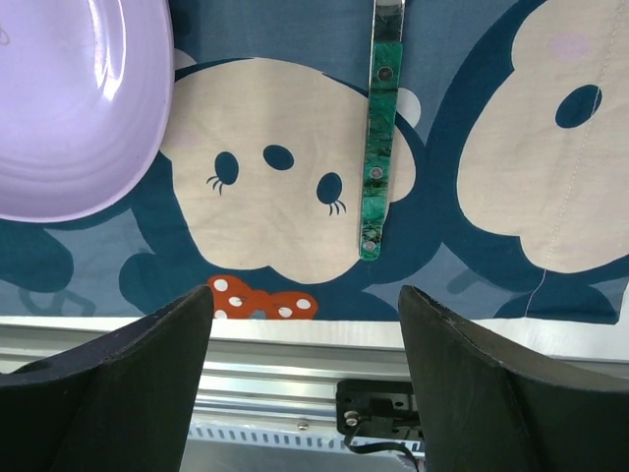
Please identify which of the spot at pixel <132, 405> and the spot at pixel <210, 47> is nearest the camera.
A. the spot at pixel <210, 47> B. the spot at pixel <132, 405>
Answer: B
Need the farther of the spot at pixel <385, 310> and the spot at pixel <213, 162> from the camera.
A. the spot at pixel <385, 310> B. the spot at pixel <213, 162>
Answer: A
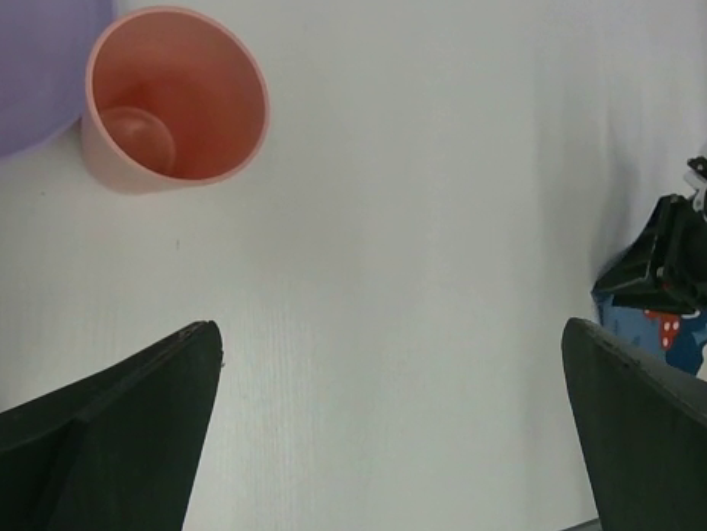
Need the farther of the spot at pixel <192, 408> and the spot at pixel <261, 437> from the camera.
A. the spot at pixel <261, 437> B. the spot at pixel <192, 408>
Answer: A
